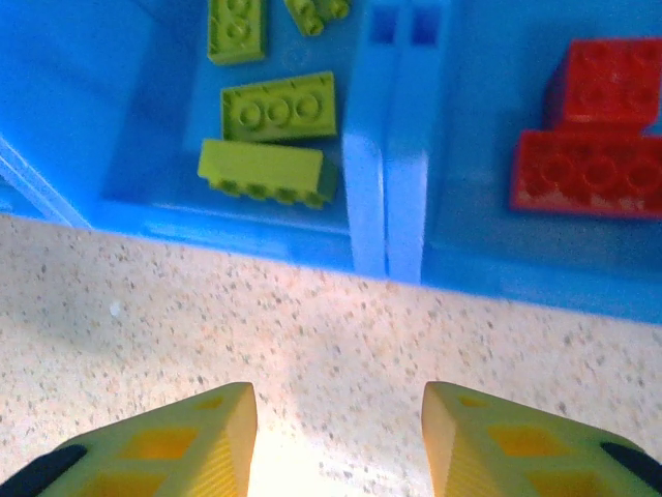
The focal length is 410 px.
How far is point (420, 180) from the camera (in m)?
0.107
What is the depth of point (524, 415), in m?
0.072
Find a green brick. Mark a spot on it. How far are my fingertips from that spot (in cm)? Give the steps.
Where the fingertips would meet: pixel (338, 403), depth ≈ 9.3 cm
Green brick: pixel (291, 175), depth ≈ 18.9 cm
Forward = object depth − fingertip depth = 18.9 − 9.3 = 9.6 cm
Right of the fingertips ≈ -2.1 cm
Down from the fingertips ≈ -7.1 cm
Total distance = √(forward² + right² + down²) = √(9.6² + (-2.1)² + (-7.1)²) = 12.1 cm
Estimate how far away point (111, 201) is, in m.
0.189
